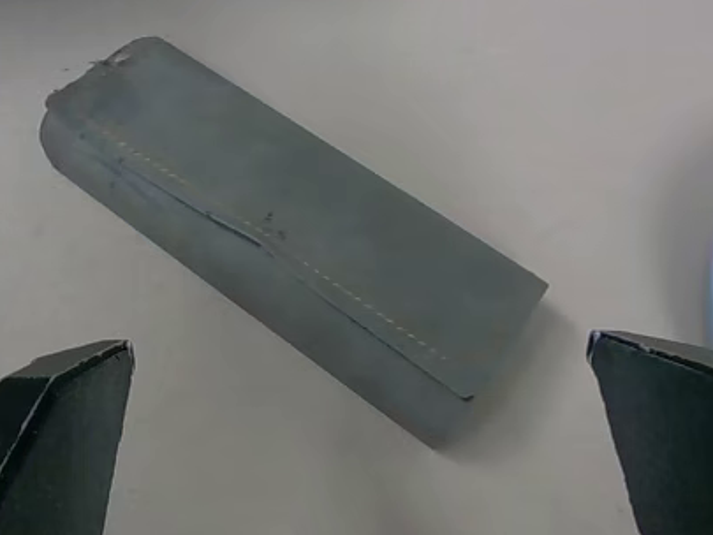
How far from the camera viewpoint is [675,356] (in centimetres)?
8.3

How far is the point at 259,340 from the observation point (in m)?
0.17

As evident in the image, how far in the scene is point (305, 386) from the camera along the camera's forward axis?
16.3cm

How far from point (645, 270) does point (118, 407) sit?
149mm

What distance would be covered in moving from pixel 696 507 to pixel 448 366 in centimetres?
6.8

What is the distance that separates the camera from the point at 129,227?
17.5cm

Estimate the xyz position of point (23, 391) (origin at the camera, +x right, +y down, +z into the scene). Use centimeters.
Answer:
(-3.4, 1.3, 6.8)

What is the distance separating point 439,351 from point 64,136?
103mm

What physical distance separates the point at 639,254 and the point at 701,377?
127 mm

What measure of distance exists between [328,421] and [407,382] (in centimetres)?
2.3

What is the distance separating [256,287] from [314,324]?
0.055 feet

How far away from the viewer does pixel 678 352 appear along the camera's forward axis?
8.4 centimetres

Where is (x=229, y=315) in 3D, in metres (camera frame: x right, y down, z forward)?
(-0.031, 0.012, 0.168)

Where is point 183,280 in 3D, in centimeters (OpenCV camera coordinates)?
(-4.3, 0.3, 17.1)

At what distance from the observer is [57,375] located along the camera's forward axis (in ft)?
0.23

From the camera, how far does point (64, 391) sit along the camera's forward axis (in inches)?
2.76

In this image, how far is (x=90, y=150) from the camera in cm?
16.3

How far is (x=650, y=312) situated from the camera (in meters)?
0.19
